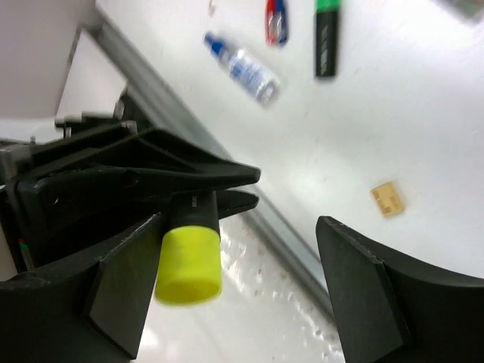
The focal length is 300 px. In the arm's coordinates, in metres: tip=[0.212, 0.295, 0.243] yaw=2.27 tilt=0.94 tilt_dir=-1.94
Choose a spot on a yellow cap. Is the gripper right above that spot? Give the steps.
Yellow cap: pixel (189, 280)
Going straight down, the gripper lands at: (355, 185)
Offset right in the picture ≈ 0.003 m
Offset up in the picture ≈ -0.015 m
Picture right, in the arm's axes = (cos(yaw), sin(yaw)) = (cos(2.27), sin(2.27)) = (-0.644, 0.765)
Picture up, in the arm's axes = (-sin(yaw), cos(yaw)) = (-0.765, -0.644)
Move = offset right × picture right + offset up × picture up = 0.003 × (-0.644, 0.765) + (-0.015) × (-0.765, -0.644) = (0.010, 0.012) m
Target = tip + move = (0.212, 0.295) + (0.010, 0.012) = (0.222, 0.307) m
Distance to move = √(0.010² + 0.012²) = 0.016 m
Lined up (within 0.02 m)? 0.016 < 0.02, so yes
